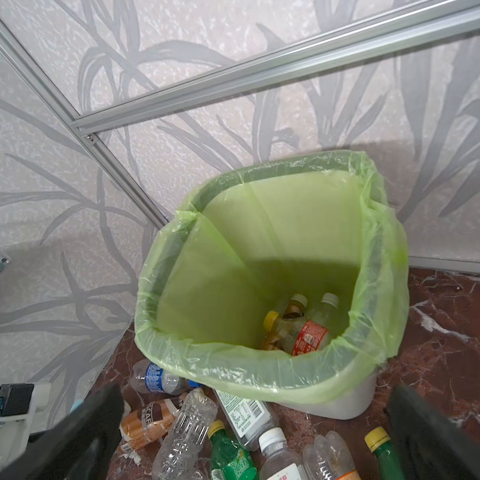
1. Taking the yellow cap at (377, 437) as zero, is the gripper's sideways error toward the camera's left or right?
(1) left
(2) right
1
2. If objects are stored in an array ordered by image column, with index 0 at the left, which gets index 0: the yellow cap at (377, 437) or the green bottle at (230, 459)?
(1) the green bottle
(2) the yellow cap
1
